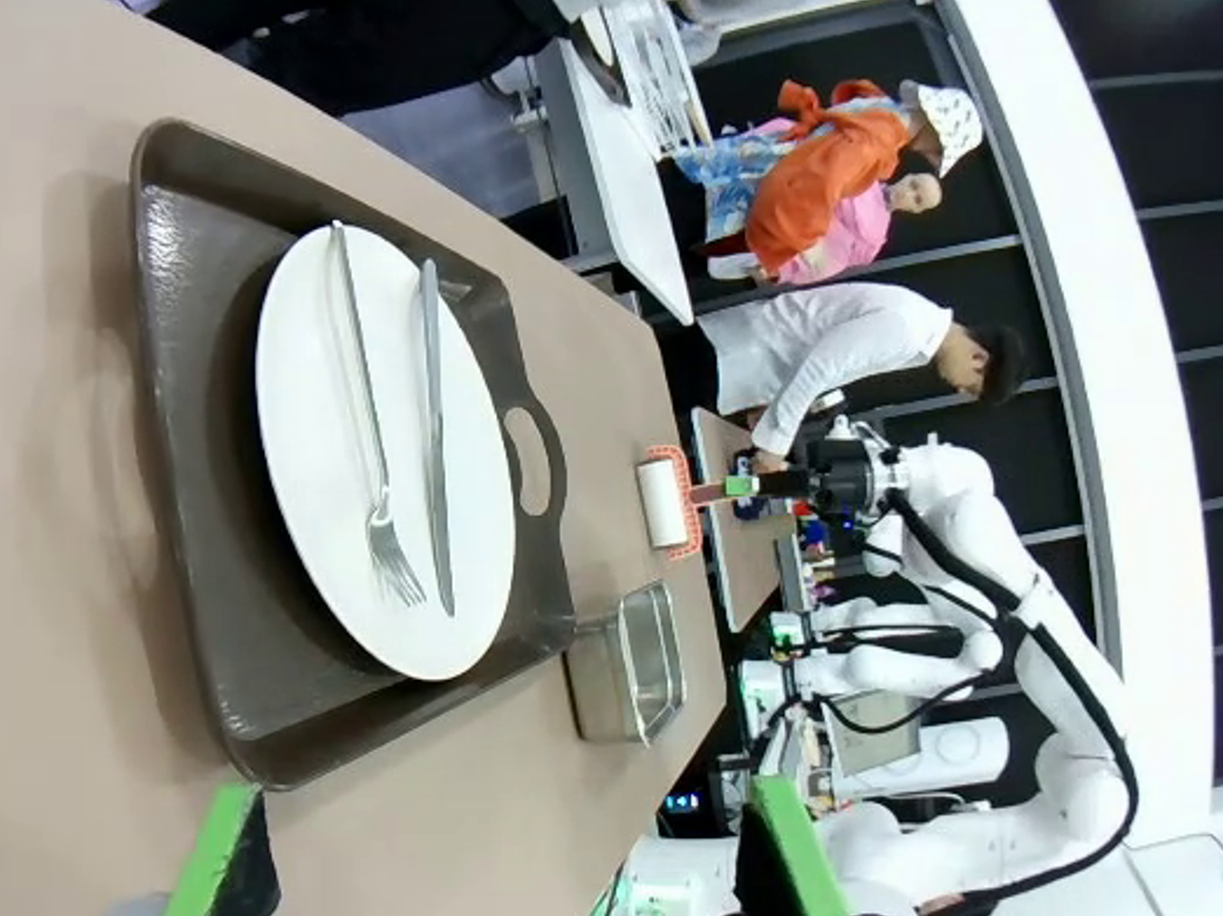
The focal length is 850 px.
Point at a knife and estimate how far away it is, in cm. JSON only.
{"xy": [427, 272], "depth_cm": 50.9}
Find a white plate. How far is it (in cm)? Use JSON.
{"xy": [317, 436], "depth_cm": 40.0}
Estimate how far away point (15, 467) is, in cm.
26.0
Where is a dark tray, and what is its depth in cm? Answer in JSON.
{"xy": [301, 703], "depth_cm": 37.6}
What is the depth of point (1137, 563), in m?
3.48
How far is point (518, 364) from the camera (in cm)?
64.4
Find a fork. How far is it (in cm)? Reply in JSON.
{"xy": [390, 558], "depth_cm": 44.7}
